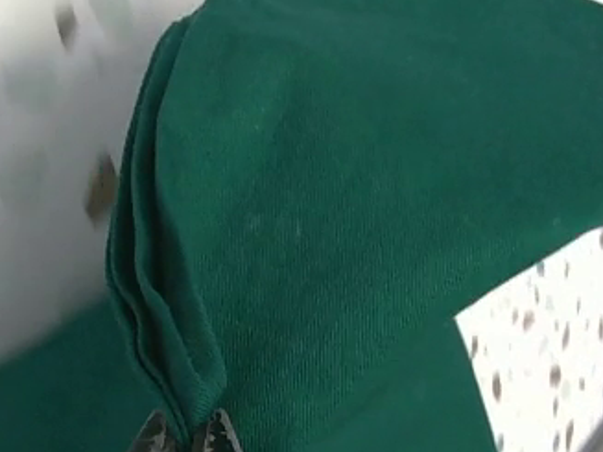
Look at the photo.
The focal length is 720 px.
Give me the difference in range between the spot at (390, 13) and the spot at (275, 310), the first being farther. Answer in inches. Digits only.

2.2

Which sits closer to the camera, the spot at (386, 183) or the spot at (450, 351), in this frame?

spot at (386, 183)

Please identify which of the spot at (220, 273) and the spot at (439, 172) is nearest the camera.

spot at (220, 273)

what is distance of the spot at (519, 231) to the camera
Answer in inches. Digits only.

7.5

